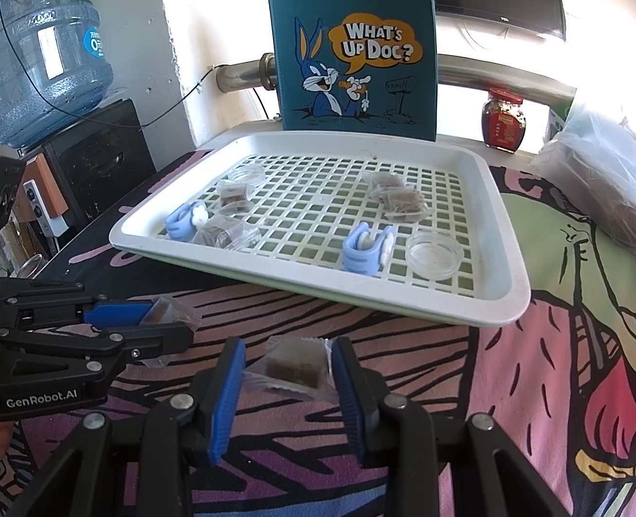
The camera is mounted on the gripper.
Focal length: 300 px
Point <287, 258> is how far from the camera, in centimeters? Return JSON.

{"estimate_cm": 20.8}

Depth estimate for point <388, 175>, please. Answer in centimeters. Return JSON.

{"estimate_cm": 26.7}

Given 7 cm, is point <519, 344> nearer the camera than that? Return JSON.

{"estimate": false}

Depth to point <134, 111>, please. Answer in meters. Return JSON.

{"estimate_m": 0.435}

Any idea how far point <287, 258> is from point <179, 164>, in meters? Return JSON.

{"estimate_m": 0.320}

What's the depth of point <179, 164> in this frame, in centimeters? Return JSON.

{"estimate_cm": 41.7}

